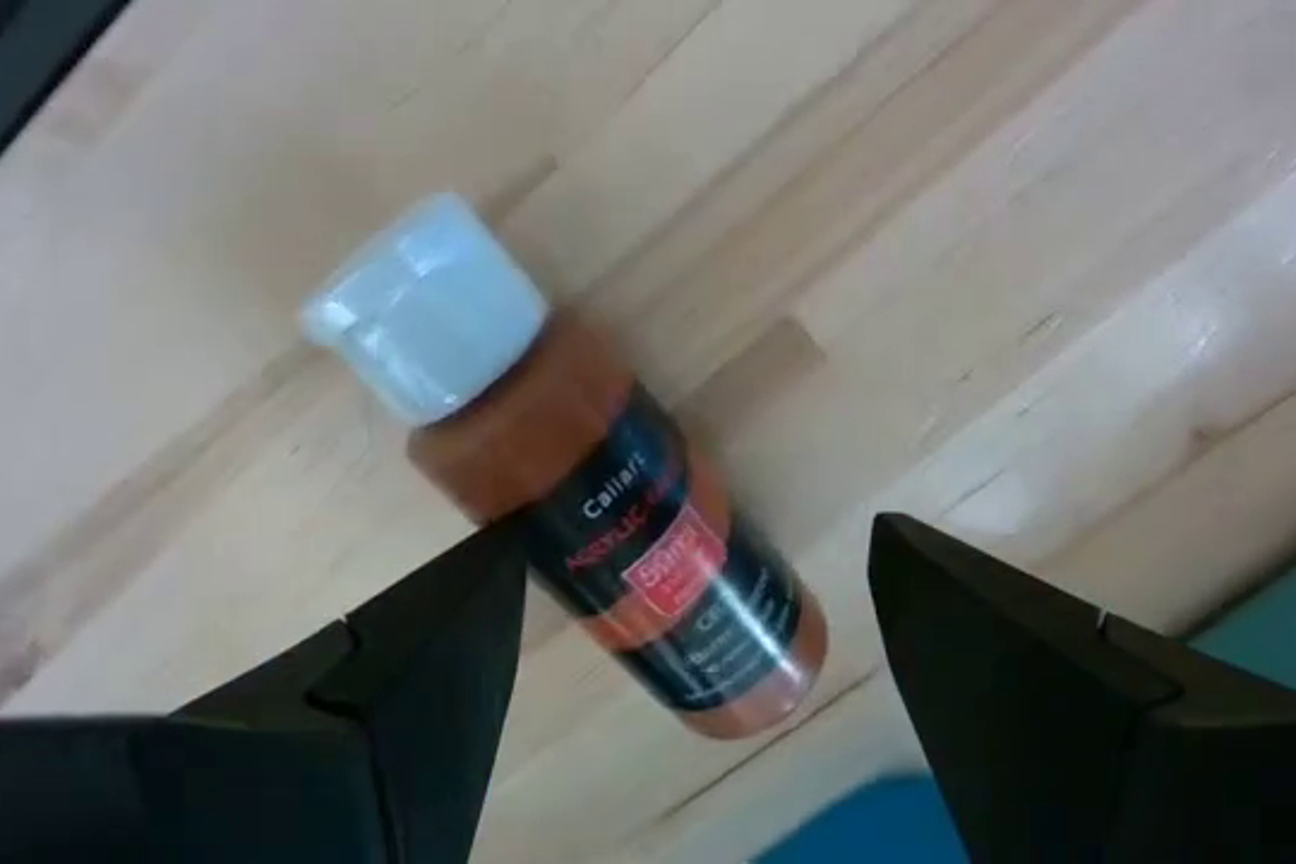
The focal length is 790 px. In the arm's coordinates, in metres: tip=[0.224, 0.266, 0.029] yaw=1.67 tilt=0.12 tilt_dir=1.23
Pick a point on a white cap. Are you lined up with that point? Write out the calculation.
White cap: pixel (430, 310)
Spot straight below the gripper: (711, 539)
Error right in the image ≈ -0.037 m
Error up in the image ≈ 0.035 m
Image right, in the arm's axes = (cos(yaw), sin(yaw)) = (cos(1.67), sin(1.67)) = (-0.099, 0.995)
Image up, in the arm's axes = (-sin(yaw), cos(yaw)) = (-0.995, -0.099)
Move = error right * image right + error up * image up = -0.037 * (-0.099, 0.995) + 0.035 * (-0.995, -0.099) = (-0.031, -0.040) m
Target = tip + move = (0.224, 0.266) + (-0.031, -0.040) = (0.193, 0.226) m
Distance to move = sqrt((-0.031)^2 + (-0.040)^2) = 0.051 m
Lined up (within 0.02 m)? 0.051 >= 0.02, so no
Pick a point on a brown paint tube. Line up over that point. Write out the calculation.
Brown paint tube: pixel (553, 447)
Spot straight below the gripper: (711, 539)
Error right in the image ≈ -0.022 m
Error up in the image ≈ 0.017 m
Image right, in the arm's axes = (cos(yaw), sin(yaw)) = (cos(1.67), sin(1.67)) = (-0.099, 0.995)
Image up, in the arm's axes = (-sin(yaw), cos(yaw)) = (-0.995, -0.099)
Move = error right * image right + error up * image up = -0.022 * (-0.099, 0.995) + 0.017 * (-0.995, -0.099) = (-0.015, -0.024) m
Target = tip + move = (0.224, 0.266) + (-0.015, -0.024) = (0.209, 0.242) m
Distance to move = sqrt((-0.015)^2 + (-0.024)^2) = 0.028 m
Lined up already (within 0.02 m)? 0.028 >= 0.02, so no
